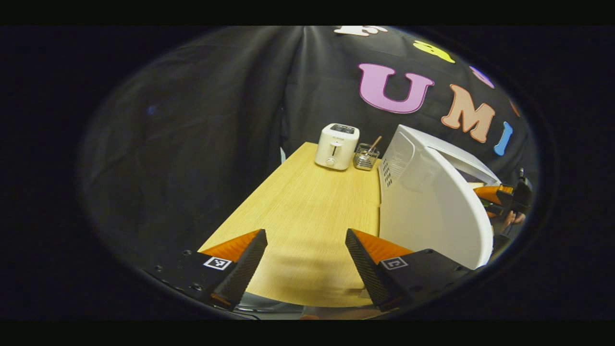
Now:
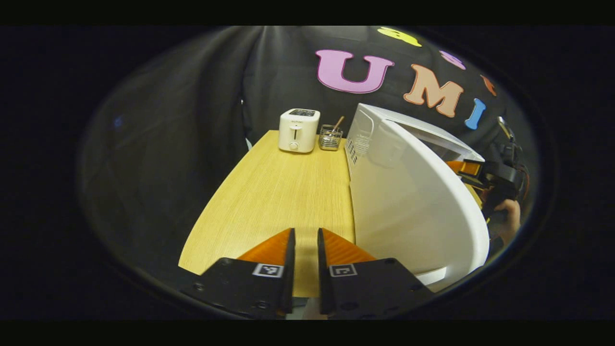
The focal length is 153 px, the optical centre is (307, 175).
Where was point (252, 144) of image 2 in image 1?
[286, 154]
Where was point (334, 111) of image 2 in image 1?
[372, 129]
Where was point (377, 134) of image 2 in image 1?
[417, 161]
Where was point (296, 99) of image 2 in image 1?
[335, 112]
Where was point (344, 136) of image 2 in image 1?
[380, 156]
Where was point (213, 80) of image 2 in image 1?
[255, 85]
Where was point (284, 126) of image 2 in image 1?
[324, 141]
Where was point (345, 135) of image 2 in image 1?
[381, 156]
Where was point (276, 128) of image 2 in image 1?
[315, 141]
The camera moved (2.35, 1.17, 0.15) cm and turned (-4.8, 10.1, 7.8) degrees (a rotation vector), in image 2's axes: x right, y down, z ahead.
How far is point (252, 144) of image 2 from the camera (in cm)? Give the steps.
In image 1: (286, 154)
Lens distortion: too large to triangulate
Depth: about 78.1 cm
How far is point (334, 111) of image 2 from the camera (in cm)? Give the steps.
In image 1: (372, 129)
Lens distortion: too large to triangulate
Depth: about 61.6 cm
